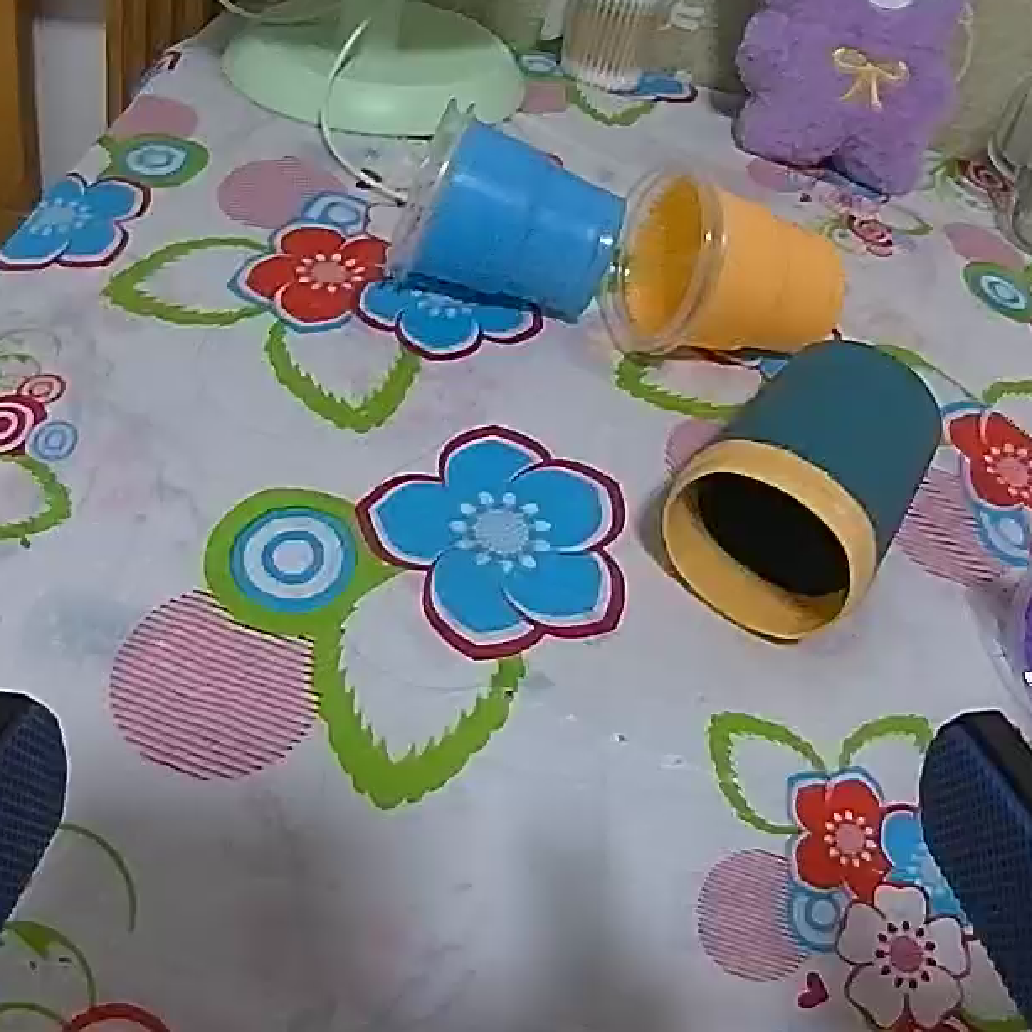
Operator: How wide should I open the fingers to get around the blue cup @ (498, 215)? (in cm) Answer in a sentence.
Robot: The width of the blue cup @ (498, 215) is 7.9 cm.
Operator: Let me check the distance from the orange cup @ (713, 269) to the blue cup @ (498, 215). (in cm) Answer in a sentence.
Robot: The blue cup @ (498, 215) lies at a distance from the orange cup @ (713, 269) of about 8.3 cm.
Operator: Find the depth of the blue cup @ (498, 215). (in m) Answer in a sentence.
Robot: From the viewpoint of this photo, the blue cup @ (498, 215) is 0.386 m away.
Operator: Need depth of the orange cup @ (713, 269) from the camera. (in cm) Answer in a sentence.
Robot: The estimated depth of the orange cup @ (713, 269) from the camera is 37.1 cm.
